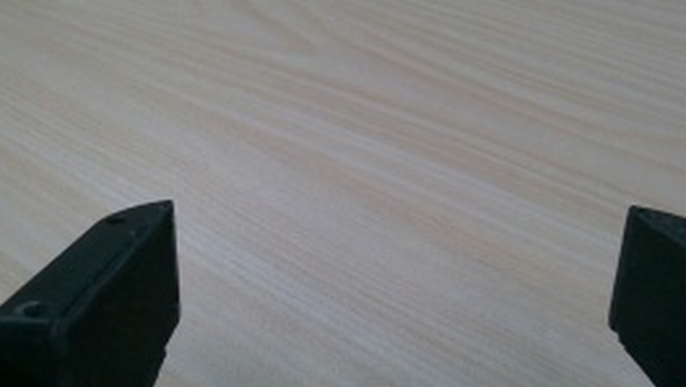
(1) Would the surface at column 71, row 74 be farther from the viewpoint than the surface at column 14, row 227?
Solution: Yes
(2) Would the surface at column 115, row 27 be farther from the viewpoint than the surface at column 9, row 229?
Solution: Yes
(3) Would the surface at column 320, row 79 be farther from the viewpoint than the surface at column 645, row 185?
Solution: Yes
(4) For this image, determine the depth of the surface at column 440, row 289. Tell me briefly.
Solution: Approximately 0.158 m.
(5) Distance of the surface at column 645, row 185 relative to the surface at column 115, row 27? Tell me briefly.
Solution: ~0.214 m
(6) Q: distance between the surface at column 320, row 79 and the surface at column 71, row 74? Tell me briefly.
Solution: Best guess: 0.096 m.
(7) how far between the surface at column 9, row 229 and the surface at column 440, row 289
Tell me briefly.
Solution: Roughly 0.128 m in a straight line.
